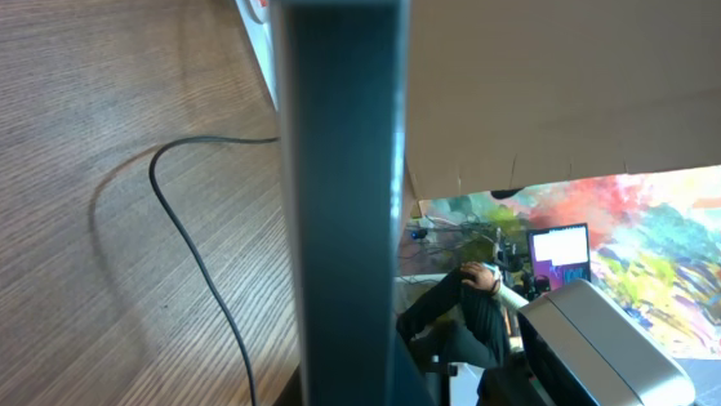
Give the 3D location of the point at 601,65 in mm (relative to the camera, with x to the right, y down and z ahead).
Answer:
(422, -242, 721)

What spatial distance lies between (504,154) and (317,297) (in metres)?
0.88

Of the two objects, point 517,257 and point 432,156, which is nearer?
point 432,156

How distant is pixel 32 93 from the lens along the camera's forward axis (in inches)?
10.31

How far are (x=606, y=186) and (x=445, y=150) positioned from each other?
1671 millimetres

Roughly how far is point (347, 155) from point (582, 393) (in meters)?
0.10

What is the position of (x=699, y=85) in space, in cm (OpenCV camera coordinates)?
(57.5, -19.9, 69.4)

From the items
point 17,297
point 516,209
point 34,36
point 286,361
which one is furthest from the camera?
point 516,209

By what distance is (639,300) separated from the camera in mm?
2305

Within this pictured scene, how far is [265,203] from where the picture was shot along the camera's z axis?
0.47 meters

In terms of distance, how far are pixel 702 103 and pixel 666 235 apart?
1.79m

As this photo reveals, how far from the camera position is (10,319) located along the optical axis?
0.24 m

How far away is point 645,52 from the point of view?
69.4 cm

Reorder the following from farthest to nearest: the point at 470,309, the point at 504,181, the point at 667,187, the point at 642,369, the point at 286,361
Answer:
the point at 667,187
the point at 470,309
the point at 504,181
the point at 286,361
the point at 642,369

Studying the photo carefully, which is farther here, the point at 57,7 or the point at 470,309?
the point at 470,309

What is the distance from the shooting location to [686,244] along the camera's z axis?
2129 mm

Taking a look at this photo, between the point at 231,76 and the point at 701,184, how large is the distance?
2.39 meters

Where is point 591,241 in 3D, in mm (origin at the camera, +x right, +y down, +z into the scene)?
(1277, 214, 2290)

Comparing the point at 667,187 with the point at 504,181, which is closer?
the point at 504,181

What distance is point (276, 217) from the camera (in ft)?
1.59

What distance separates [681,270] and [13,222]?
2.74 metres

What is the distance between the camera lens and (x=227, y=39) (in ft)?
1.42

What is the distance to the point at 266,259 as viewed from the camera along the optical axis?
0.46 metres
